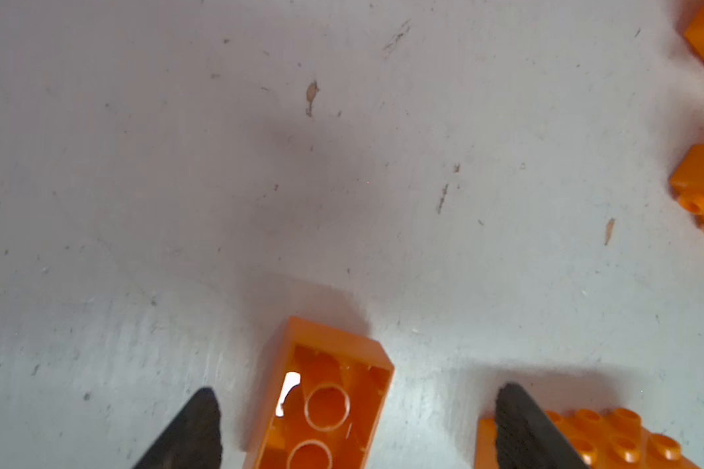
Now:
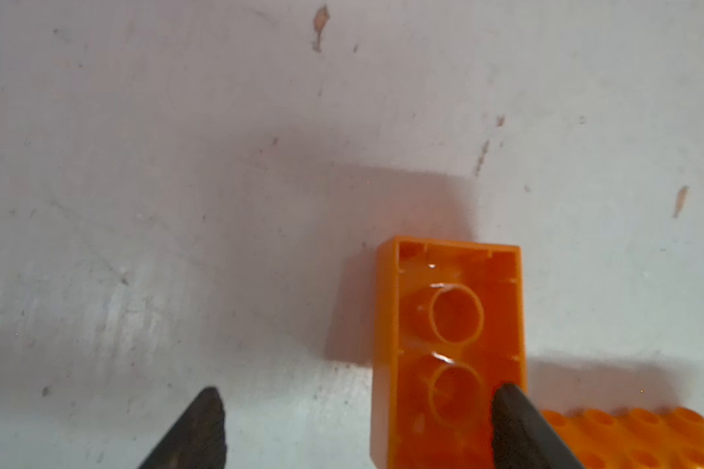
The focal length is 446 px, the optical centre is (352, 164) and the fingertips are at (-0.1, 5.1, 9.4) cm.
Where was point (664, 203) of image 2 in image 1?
[596, 233]
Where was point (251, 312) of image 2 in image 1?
[256, 327]
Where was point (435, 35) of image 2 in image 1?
[402, 102]
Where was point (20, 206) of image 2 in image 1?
[72, 242]
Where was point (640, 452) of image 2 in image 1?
[578, 440]
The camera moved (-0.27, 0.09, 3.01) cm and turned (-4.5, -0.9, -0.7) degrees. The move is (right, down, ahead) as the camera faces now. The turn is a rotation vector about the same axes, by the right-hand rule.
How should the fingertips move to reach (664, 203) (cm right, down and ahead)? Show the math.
Same point in image 1: (596, 233)
Lens distortion: small
With the camera's turn undone = (596, 233) rotated by (4.5, 0.9, 0.7) degrees = (602, 201)
Parallax in x = 602 - 664 = -62 px
Pixels from centre = 602 - 352 = 250 px
Depth = (focal length × move right - pixels from centre × move ahead) / parallax = (446 × (-0.27) - 250 × 3.01) / (-62) = (-120.42 - 752.5) / (-62) = -872.92 / (-62) = 14.1 cm
Right of the camera = (x - centre x) × depth / focal length = (664 - 352) × 14.1 / 446 = 9.9 cm
Down from the camera = (y - centre y) × depth / focal length = (203 - 164) × 14.1 / 446 = 1.2 cm
From the fingertips = (right, down, depth) - fingertips = (9.9, 1.2, 14.1) - (-0.1, 5.1, 9.4) = (10.0, -3.9, 4.7) cm
Between the fingers? no
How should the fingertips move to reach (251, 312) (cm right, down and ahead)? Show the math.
Same point in image 1: (256, 327)
Lens distortion: small, but non-square pixels can throw off triangulation
Depth ≈ 12.0 cm
Right of the camera ≈ -2.7 cm
Down from the camera ≈ 3.7 cm
From the fingertips = (right, down, depth) - fingertips = (-2.7, 3.7, 12.0) - (-0.1, 5.1, 9.4) = (-2.6, -1.4, 2.6) cm
Between the fingers? no
